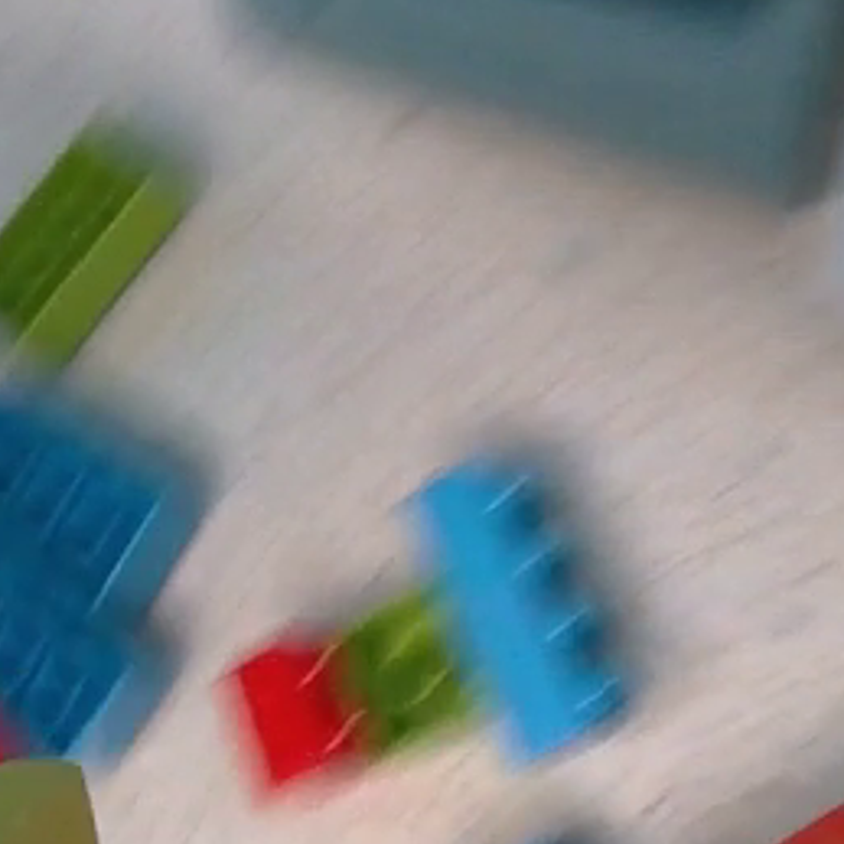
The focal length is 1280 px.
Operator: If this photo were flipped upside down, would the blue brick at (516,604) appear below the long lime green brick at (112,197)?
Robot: No
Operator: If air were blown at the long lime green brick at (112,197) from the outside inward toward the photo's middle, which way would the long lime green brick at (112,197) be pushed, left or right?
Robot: Right
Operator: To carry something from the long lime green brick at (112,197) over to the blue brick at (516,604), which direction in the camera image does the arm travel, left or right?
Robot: Right
